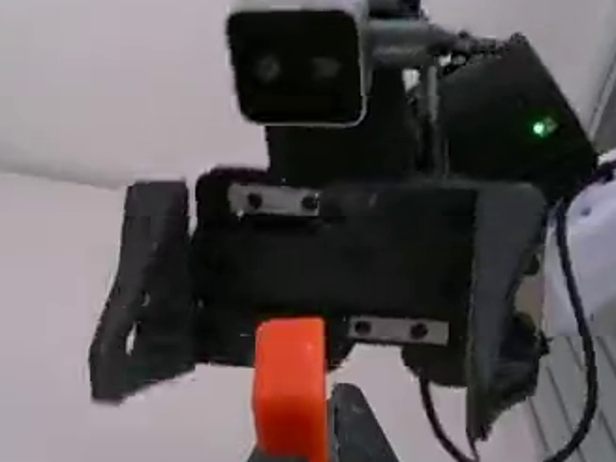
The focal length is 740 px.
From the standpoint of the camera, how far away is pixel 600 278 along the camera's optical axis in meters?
0.346

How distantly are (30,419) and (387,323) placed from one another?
504 mm

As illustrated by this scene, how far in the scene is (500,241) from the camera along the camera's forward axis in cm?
20.6

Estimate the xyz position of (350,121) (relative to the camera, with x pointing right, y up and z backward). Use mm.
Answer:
(13, 34, -226)

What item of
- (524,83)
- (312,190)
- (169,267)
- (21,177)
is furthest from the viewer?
(21,177)

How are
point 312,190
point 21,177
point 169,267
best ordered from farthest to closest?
point 21,177 > point 312,190 > point 169,267

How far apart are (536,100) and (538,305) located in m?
0.102

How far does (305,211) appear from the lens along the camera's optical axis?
25.0 centimetres

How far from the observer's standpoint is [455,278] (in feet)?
0.804

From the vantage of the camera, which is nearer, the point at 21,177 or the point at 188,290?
the point at 188,290

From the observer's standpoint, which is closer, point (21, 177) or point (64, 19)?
point (64, 19)

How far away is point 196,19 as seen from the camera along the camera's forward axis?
0.876m

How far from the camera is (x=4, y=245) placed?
86.5 centimetres

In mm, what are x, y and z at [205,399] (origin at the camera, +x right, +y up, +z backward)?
(-97, -159, -716)

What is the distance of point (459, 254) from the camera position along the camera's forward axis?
0.791ft

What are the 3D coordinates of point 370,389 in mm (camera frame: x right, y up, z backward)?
(65, -161, -769)

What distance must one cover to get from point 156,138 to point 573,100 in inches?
21.40

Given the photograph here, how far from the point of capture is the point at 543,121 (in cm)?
29.8

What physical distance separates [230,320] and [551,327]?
17.0 centimetres

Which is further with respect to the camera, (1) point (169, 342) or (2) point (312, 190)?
(2) point (312, 190)

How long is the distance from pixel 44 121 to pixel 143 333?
830mm

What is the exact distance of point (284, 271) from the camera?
10.08 inches

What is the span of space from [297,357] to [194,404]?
2.154 ft
